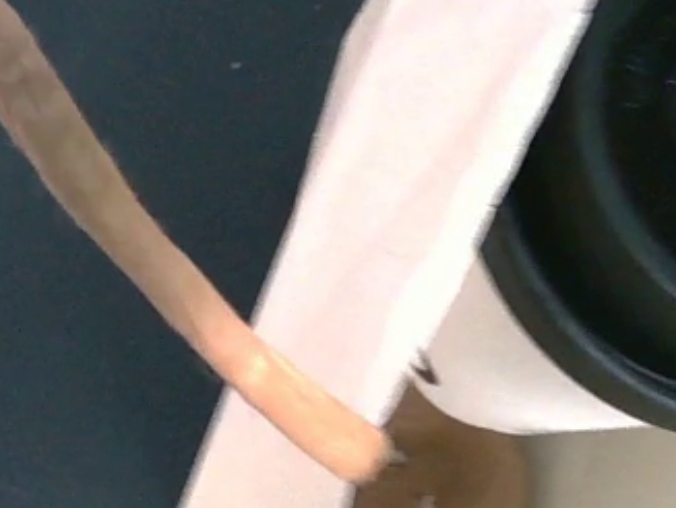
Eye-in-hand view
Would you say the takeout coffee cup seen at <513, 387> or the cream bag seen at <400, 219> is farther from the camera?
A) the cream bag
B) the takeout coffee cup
B)
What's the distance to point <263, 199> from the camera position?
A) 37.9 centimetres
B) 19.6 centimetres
A)
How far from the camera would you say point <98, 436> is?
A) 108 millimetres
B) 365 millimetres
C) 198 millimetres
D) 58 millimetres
B)
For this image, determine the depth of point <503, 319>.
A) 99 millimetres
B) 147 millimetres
B)
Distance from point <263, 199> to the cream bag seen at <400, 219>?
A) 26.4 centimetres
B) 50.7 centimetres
A)
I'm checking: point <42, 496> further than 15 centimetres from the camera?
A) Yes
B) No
A)
